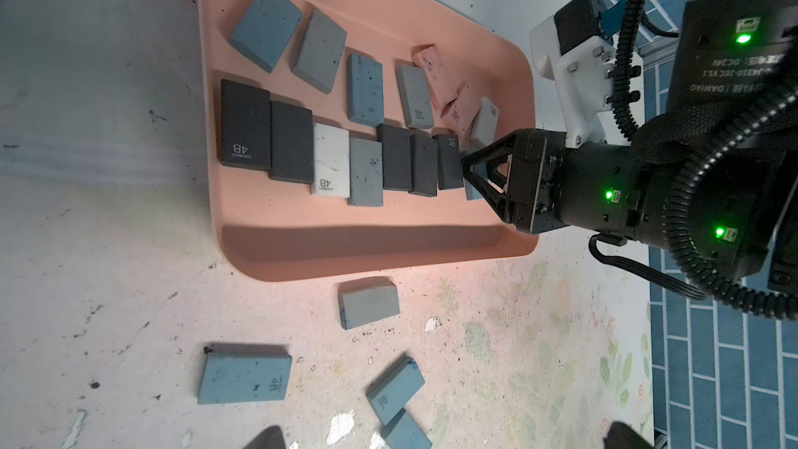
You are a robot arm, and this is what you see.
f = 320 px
the pink storage box at <343, 254> side relative to gripper (left/right) ... left
the pink storage box at <343, 254> offset from fingertips along pointing direction (cm) ... 14.5
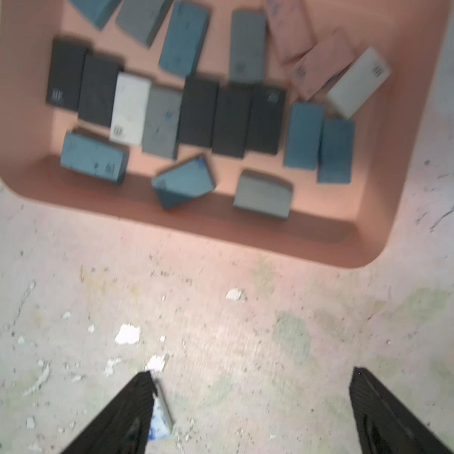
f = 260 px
the erasers side relative to gripper (left/right) ... left
the erasers offset from fingertips along pointing direction (cm) ... 14.6
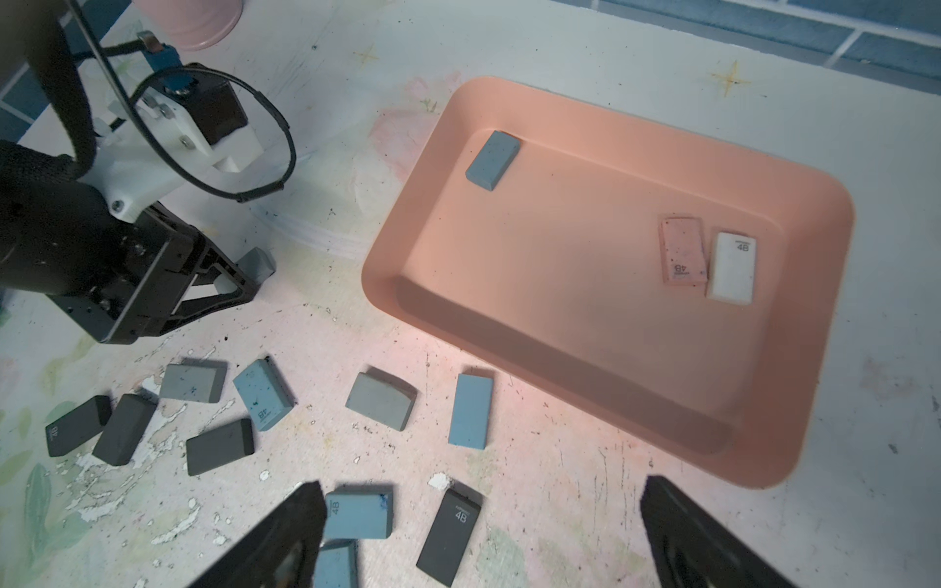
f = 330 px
the storage box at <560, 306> side relative to gripper (left/right) ... right
the storage box offset from fingertips along pointing direction (cm) ... 15.7
